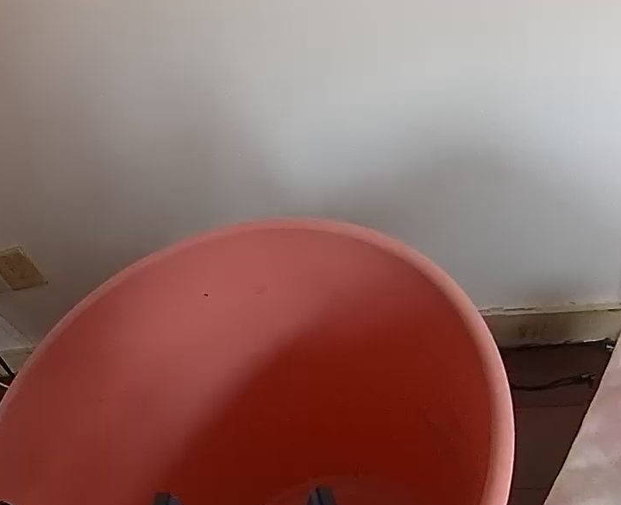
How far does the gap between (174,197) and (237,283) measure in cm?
43.9

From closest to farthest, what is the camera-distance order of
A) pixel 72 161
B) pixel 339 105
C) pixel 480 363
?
pixel 480 363, pixel 339 105, pixel 72 161

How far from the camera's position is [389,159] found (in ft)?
1.99

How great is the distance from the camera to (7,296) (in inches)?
34.10

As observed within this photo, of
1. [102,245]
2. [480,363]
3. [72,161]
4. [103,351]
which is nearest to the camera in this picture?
[480,363]

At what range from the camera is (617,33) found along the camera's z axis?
448 millimetres

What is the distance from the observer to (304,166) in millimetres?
630

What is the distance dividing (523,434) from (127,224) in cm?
63.4

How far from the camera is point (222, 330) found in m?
0.29

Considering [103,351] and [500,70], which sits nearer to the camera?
[103,351]

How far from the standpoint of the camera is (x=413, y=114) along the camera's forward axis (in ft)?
1.85

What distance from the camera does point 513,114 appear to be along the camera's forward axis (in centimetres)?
54.1

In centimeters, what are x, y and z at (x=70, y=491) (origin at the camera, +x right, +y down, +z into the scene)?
(-12.2, 11.8, 22.9)

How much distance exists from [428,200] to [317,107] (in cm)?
17.5

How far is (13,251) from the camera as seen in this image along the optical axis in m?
0.78

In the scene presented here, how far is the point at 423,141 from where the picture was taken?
584 millimetres

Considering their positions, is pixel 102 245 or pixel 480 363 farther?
pixel 102 245

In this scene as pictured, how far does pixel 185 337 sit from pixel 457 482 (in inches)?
6.50

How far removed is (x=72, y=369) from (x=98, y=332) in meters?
0.02

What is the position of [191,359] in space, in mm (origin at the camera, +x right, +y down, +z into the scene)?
(-66, 59, 289)

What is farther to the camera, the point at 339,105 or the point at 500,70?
the point at 339,105

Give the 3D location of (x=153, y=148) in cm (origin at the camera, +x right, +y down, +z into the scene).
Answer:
(-18.8, -13.3, 63.2)

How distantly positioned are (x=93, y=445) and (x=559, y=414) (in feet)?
2.15
